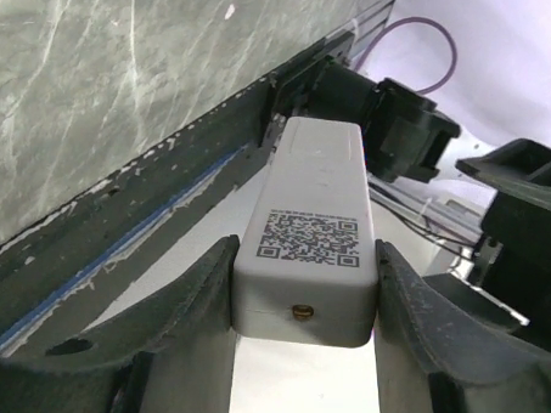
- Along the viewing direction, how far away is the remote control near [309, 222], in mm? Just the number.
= 145
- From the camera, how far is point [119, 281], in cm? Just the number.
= 36.2
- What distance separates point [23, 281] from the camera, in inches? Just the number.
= 10.7
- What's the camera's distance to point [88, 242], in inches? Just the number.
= 12.1
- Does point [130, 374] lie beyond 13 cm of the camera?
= No
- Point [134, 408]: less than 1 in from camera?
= No
